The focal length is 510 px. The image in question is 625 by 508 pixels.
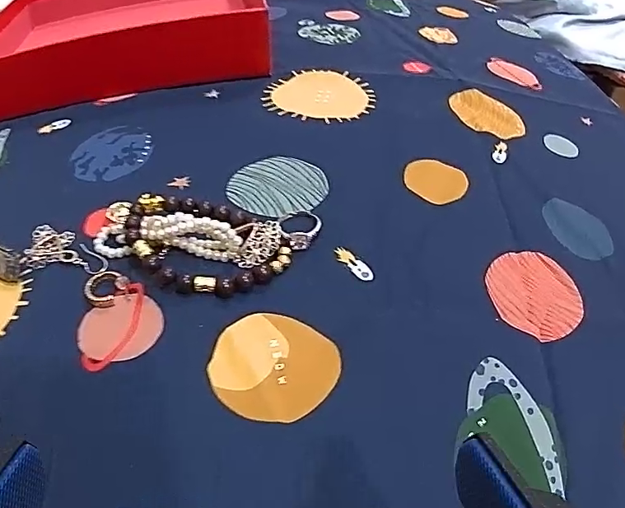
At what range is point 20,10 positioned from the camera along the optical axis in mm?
422

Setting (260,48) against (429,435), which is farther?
(260,48)

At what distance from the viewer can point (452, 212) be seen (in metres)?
0.240

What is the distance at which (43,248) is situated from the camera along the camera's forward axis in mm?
218

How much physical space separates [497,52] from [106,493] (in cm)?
42.7

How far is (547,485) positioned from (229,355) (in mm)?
122

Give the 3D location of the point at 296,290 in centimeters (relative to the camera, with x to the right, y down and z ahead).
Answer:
(-0.6, 1.4, 20.4)

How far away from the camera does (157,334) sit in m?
0.186

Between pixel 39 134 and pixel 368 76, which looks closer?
pixel 39 134

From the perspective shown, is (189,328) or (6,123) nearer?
(189,328)

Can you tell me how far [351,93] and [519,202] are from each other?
0.432 ft

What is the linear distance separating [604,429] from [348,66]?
0.939 ft

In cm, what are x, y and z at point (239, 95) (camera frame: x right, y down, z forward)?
(-4.5, -10.3, 31.7)

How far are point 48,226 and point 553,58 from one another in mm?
426

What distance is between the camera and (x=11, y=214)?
237 mm

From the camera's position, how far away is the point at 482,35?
42.6cm

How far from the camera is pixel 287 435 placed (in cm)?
15.9

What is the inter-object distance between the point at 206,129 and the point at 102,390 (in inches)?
6.78

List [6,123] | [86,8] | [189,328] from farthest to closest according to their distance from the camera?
1. [86,8]
2. [6,123]
3. [189,328]

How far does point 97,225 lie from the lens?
0.231m

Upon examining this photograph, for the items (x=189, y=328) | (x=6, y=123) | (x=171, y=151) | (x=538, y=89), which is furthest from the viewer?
(x=538, y=89)

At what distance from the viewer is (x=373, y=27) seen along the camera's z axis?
0.415m

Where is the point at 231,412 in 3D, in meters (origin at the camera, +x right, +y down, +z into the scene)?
(-0.027, 0.053, 0.164)
